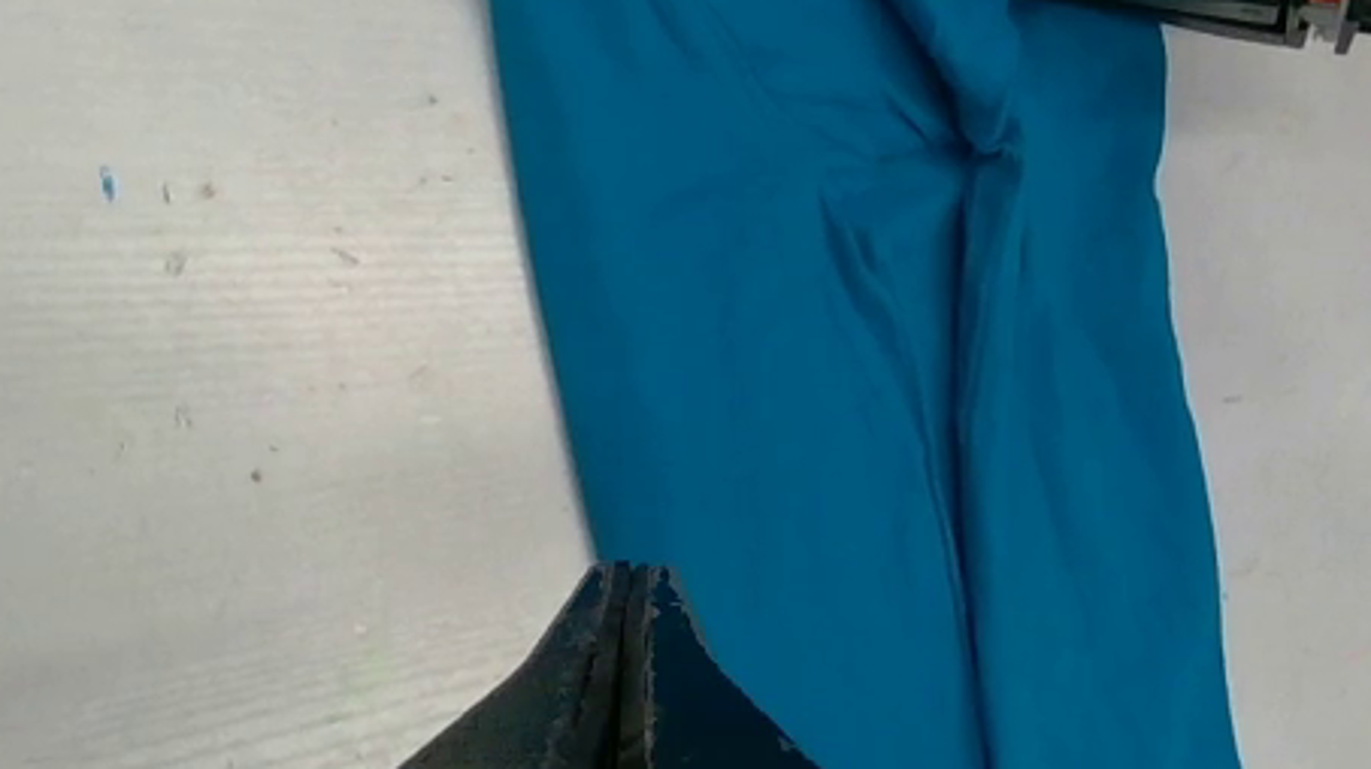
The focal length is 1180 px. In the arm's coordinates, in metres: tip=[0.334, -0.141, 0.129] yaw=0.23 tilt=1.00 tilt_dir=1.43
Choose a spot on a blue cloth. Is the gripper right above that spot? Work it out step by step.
Blue cloth: pixel (839, 204)
Going straight down, the gripper lands at: (384, 525)
Offset right in the image ≈ 0.118 m
Offset up in the image ≈ 0.081 m
Image right, in the arm's axes = (cos(yaw), sin(yaw)) = (cos(0.23), sin(0.23)) = (0.974, 0.228)
Image up, in the arm's axes = (-sin(yaw), cos(yaw)) = (-0.228, 0.974)
Move = offset right · image right + offset up · image up = 0.118 · (0.974, 0.228) + 0.081 · (-0.228, 0.974) = (0.096, 0.106) m
Goal = tip + move = (0.334, -0.141) + (0.096, 0.106) = (0.430, -0.035) m
Length of the move = √(0.096² + 0.106²) = 0.143 m
Lined up (within 0.02 m)? 0.143 ≥ 0.02, so no
